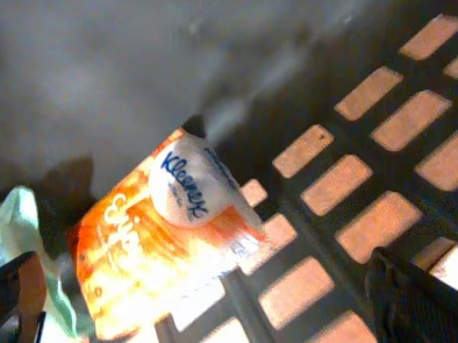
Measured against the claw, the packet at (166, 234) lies left.
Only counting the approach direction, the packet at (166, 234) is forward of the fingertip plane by 4.1 cm.
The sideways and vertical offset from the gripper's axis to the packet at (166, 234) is 1.5 cm to the left and 2.3 cm down.
